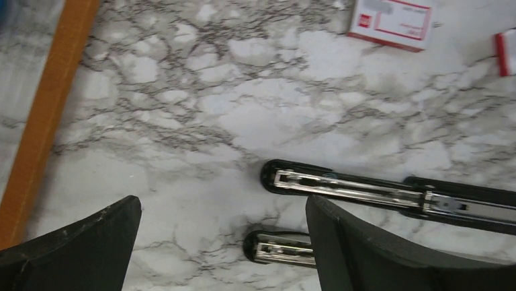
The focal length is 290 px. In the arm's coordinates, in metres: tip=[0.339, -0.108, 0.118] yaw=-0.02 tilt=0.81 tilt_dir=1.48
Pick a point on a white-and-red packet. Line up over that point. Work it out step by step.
White-and-red packet: pixel (507, 40)
Where the gripper would land: (220, 178)
Gap right in the picture ≈ 0.249 m
Gap up in the picture ≈ 0.120 m
Picture right, in the arm's axes = (cos(yaw), sin(yaw)) = (cos(-0.02), sin(-0.02)) = (1.000, -0.020)
Picture up, in the arm's axes = (-sin(yaw), cos(yaw)) = (0.020, 1.000)
Move = gap right × picture right + gap up × picture up = 0.249 × (1.000, -0.020) + 0.120 × (0.020, 1.000) = (0.251, 0.115) m
New position = tip + move = (0.339, -0.108) + (0.251, 0.115) = (0.590, 0.007) m
Distance to move = √(0.251² + 0.115²) = 0.276 m
Lined up already (within 0.02 m)? 0.276 ≥ 0.02, so no
